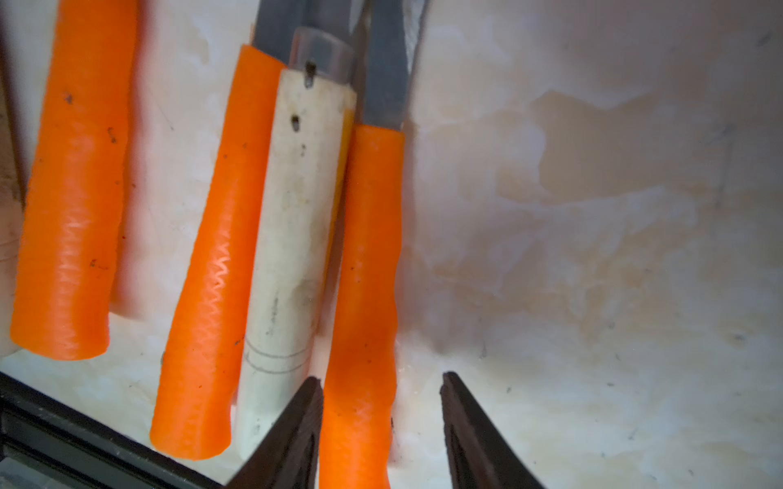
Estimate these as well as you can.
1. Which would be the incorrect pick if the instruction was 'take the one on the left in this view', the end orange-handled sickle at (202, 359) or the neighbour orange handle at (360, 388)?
The neighbour orange handle
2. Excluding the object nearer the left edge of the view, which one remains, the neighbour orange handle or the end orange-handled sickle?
The neighbour orange handle
